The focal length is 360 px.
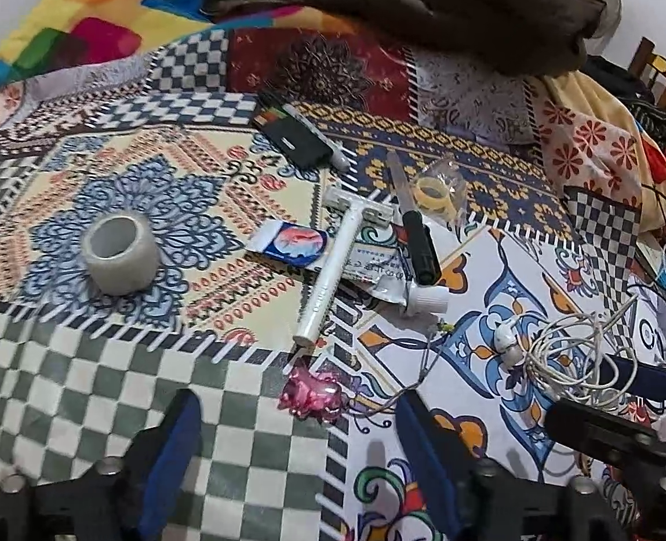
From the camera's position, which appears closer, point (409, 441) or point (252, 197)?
point (409, 441)

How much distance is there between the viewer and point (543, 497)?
62mm

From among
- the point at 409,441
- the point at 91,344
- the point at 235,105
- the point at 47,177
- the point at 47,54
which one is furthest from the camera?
the point at 47,54

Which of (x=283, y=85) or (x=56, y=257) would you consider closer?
(x=56, y=257)

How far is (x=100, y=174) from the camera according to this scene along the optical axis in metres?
0.201

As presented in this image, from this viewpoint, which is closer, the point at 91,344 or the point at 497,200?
the point at 91,344

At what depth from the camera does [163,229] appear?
0.584ft

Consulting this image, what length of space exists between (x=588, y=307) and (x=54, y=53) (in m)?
0.715

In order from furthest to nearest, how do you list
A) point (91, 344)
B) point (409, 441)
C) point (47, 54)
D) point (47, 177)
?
point (47, 54) → point (47, 177) → point (91, 344) → point (409, 441)

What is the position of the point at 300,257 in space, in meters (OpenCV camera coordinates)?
(-0.016, -0.007, 0.172)

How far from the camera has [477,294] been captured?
0.621 ft

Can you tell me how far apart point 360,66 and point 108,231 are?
326 mm

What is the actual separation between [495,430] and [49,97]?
24.65 inches

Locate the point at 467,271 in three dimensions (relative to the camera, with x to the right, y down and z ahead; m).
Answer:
(0.079, -0.001, 0.199)

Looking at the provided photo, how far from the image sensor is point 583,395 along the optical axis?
0.161m

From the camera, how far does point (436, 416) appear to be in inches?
5.62

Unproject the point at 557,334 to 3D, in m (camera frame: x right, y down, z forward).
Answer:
(0.139, 0.035, 0.184)

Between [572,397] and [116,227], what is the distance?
0.257 meters

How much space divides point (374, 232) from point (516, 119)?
11.72 inches

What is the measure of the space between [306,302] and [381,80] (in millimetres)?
302

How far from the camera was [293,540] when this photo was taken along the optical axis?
4.02 inches

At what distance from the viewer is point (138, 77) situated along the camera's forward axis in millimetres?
345

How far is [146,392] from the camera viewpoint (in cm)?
12.5
